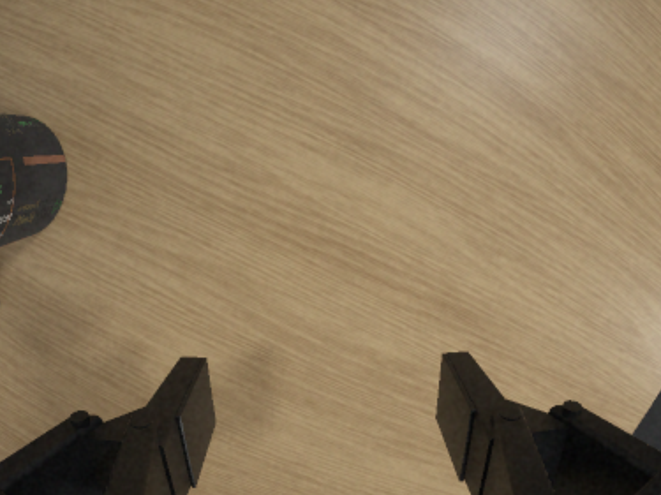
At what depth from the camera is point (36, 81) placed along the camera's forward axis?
0.212 metres

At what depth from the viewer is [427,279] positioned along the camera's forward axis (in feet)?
0.805

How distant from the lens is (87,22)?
0.208 m

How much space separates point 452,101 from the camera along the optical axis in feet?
0.749

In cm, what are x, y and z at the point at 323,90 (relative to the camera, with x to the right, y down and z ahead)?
(-0.4, -7.6, 22.4)

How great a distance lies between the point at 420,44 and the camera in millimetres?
222

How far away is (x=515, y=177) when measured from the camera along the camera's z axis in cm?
23.8

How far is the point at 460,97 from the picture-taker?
22.8cm

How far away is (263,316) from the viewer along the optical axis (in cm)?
24.4

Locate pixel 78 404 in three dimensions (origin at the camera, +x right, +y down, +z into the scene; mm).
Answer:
(-152, 92, 248)

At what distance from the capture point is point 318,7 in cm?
21.6
